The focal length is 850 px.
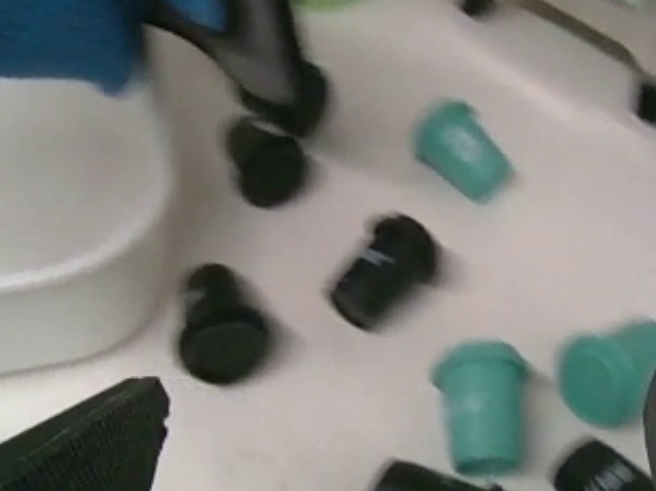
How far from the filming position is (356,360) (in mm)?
340

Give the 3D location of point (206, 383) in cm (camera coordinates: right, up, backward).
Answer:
(-4.6, -5.4, -33.1)

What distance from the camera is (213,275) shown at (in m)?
0.338

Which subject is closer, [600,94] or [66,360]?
[66,360]

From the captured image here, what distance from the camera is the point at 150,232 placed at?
1.005 ft

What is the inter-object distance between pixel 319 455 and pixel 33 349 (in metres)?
0.111

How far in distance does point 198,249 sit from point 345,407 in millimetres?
105

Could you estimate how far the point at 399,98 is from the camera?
462mm

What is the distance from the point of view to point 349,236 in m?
0.389

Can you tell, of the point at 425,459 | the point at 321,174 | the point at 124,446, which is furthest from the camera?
the point at 321,174

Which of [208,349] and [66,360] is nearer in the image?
[208,349]

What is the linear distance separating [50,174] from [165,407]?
28.2 cm

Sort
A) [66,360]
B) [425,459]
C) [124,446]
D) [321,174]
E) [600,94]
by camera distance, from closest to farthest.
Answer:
[124,446] → [425,459] → [66,360] → [321,174] → [600,94]

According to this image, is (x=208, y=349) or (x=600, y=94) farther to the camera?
(x=600, y=94)

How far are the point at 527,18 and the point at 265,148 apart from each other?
224mm

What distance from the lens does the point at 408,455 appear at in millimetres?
309

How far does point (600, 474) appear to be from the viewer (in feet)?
0.899

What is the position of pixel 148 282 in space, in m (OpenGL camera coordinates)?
(-0.067, -0.014, -0.328)

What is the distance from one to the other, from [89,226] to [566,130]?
243mm

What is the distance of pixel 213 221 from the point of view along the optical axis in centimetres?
39.5

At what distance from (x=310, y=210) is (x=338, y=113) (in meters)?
0.076

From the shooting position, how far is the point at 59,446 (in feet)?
0.361

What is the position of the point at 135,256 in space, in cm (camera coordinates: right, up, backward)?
(-6.7, -0.4, -30.5)
